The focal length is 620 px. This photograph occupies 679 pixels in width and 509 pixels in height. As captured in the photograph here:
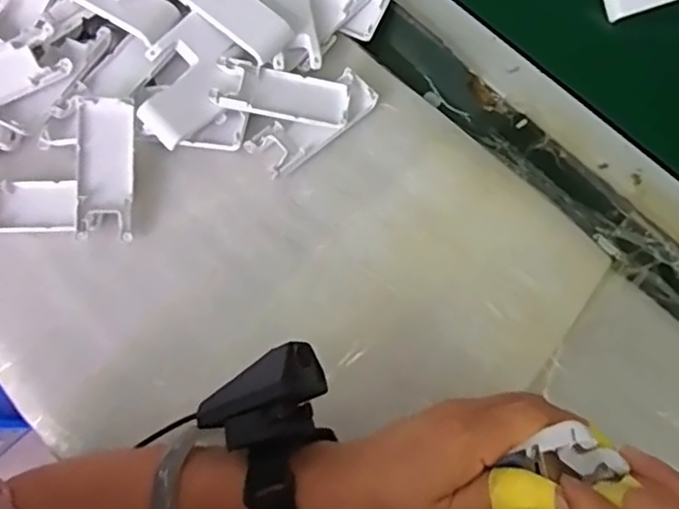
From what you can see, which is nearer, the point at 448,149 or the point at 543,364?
the point at 543,364

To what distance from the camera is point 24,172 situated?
0.490 meters

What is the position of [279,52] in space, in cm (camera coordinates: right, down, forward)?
(-4.5, -15.7, 47.4)

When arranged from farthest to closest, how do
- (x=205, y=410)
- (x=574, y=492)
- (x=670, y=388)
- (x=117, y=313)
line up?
(x=117, y=313)
(x=670, y=388)
(x=205, y=410)
(x=574, y=492)

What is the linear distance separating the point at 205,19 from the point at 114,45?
76 mm

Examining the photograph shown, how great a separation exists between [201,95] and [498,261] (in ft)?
0.823

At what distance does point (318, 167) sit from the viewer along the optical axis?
46.9cm

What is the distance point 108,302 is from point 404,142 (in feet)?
0.794

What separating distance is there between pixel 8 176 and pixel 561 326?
422 mm

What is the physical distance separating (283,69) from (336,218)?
0.128 metres

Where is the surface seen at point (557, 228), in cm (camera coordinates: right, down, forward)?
(15.7, -1.9, 43.6)

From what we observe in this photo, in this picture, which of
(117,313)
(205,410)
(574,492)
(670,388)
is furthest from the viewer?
(117,313)

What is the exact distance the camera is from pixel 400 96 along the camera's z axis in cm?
48.1

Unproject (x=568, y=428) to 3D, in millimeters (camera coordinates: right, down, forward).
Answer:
(106, 79, 285)

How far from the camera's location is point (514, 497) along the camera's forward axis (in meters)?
0.279

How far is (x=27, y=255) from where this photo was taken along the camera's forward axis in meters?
0.468

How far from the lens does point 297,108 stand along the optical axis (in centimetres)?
47.4

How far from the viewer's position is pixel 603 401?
0.411 meters

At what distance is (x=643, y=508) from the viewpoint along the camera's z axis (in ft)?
0.888

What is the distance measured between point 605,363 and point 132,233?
344mm

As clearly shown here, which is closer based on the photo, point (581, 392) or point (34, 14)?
point (581, 392)

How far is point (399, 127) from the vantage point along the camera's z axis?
0.471 meters
